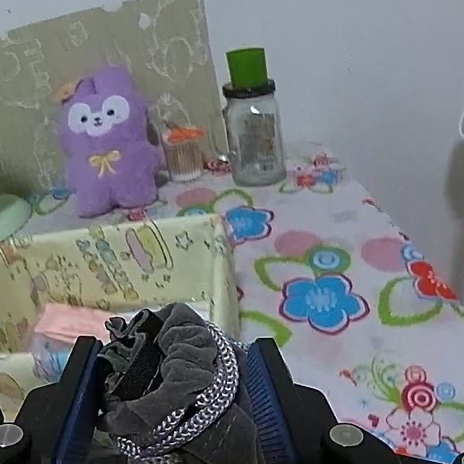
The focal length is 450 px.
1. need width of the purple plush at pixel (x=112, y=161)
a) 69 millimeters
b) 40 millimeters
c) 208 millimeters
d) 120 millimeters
d
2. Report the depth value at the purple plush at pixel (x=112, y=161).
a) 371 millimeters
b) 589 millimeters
b
